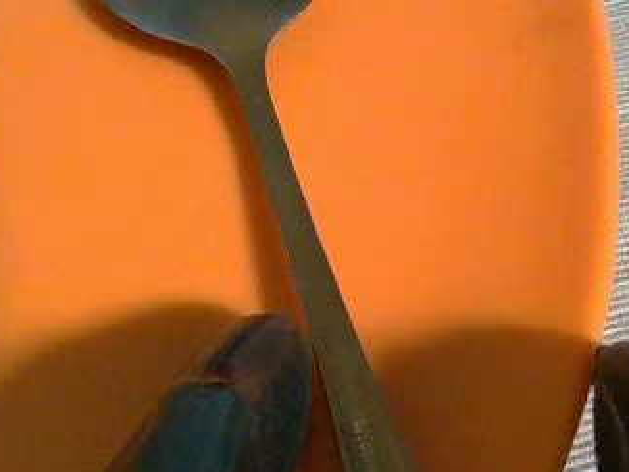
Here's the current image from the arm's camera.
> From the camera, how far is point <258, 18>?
14cm
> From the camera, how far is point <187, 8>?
14cm
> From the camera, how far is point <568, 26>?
15cm
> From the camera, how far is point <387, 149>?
13cm
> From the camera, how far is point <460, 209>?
13cm
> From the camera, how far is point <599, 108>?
14cm
